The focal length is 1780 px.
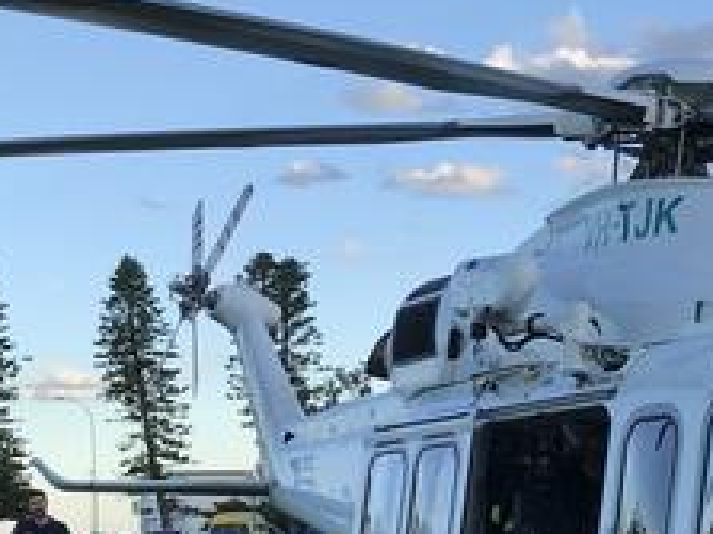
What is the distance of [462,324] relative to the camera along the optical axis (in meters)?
10.7

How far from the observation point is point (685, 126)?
10.3 metres

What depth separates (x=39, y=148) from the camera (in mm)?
10044

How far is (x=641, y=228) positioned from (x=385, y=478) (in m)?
2.82

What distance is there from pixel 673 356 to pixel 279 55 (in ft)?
8.55

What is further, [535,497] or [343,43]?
[535,497]

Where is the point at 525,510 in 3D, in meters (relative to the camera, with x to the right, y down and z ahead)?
(1.04, 1.50, 10.86)

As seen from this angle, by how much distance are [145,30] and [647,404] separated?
320 centimetres

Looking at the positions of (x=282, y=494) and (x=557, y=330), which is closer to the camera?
(x=557, y=330)

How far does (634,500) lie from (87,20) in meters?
3.65

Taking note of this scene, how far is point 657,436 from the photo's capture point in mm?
9008

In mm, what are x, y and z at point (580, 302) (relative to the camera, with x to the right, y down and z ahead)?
(1307, 204, 10312)

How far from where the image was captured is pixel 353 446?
44.8 feet

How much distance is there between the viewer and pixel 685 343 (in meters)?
9.30

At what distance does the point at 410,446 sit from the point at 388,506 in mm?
511

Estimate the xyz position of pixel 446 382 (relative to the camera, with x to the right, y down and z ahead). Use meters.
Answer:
(0.57, 0.73, 11.32)

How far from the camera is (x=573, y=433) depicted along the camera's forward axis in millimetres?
10553

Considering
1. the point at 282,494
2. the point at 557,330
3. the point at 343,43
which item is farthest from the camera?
the point at 282,494

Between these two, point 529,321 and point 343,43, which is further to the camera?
point 529,321

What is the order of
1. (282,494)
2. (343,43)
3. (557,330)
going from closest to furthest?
(343,43) < (557,330) < (282,494)

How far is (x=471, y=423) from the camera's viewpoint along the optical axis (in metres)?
10.8

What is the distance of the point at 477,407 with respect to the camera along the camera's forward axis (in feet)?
35.4

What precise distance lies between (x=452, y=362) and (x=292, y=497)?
4484 millimetres
